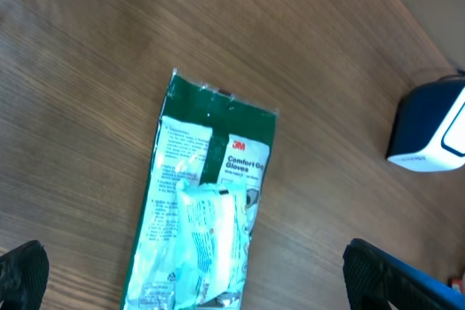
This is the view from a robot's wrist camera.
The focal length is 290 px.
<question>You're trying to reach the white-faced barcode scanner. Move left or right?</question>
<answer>Right</answer>
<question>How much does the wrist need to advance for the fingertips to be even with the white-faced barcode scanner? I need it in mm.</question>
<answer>262 millimetres</answer>
